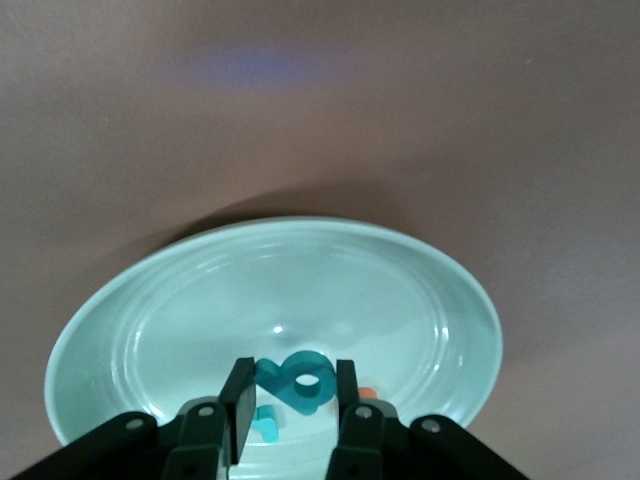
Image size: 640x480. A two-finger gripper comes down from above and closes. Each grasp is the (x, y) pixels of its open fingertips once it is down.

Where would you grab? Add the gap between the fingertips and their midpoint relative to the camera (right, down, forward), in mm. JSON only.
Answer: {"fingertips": [[239, 427], [296, 417]], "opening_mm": 32, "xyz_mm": [-30, 100, 212]}

